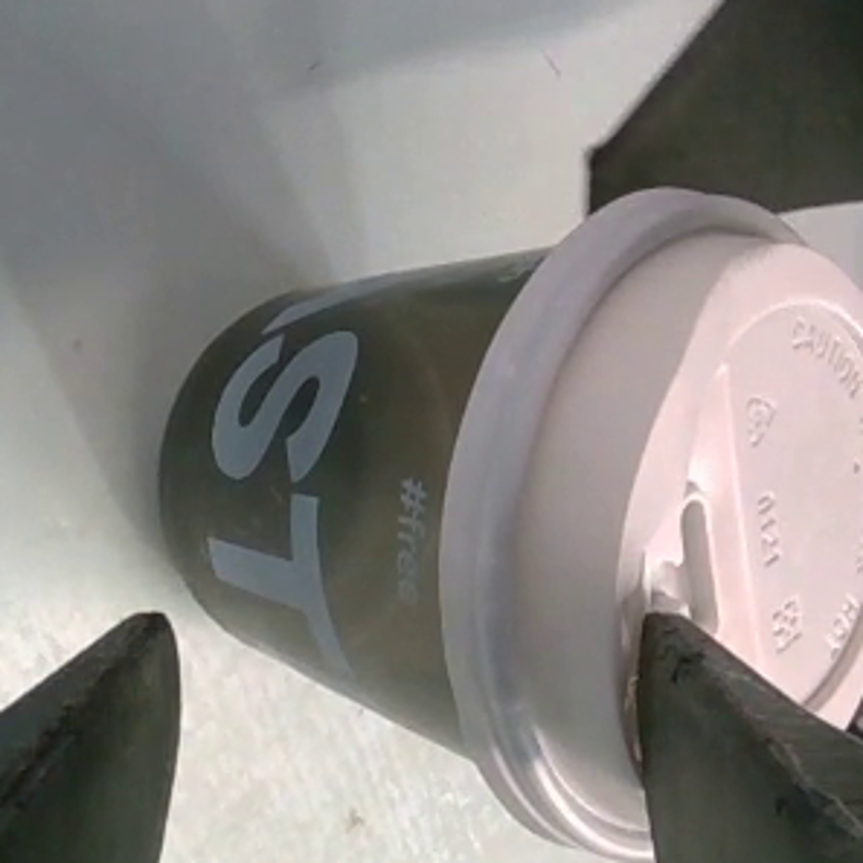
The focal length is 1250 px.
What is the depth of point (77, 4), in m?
0.195
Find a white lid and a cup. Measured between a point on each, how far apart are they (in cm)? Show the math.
White lid: pixel (678, 451), depth ≈ 14.0 cm
Cup: pixel (507, 451), depth ≈ 13.7 cm
Difference in the image plane ≈ 1.9 cm
Depth difference = 14.0 − 13.7 = 0.3 cm
Distance = √(difference in the image plane² + depth difference²) = √(1.9² + 0.3²) = 1.9 cm
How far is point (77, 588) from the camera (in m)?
0.206
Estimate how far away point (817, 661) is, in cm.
17.4
